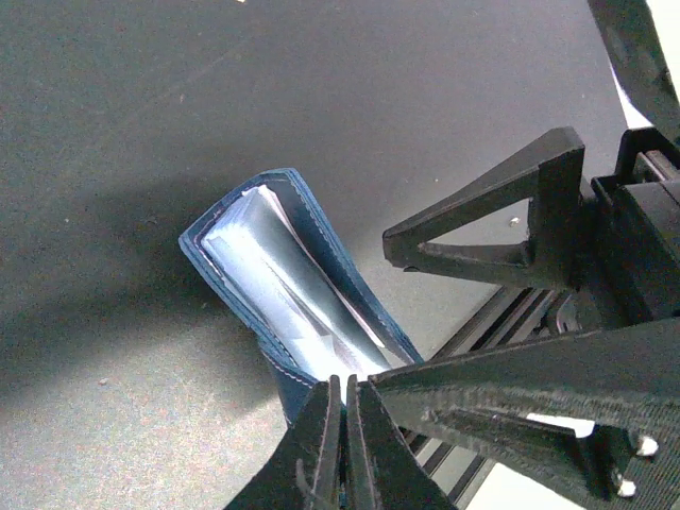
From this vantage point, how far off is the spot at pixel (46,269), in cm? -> 14.7 cm or so.
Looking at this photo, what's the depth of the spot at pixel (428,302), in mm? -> The camera is 267 mm from the spot at pixel (428,302).
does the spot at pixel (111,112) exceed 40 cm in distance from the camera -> No
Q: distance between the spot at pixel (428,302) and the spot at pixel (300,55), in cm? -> Just about 16.4 cm.
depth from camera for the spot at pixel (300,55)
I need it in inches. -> 8.9 in from the camera.
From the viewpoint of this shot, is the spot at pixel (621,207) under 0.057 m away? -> No
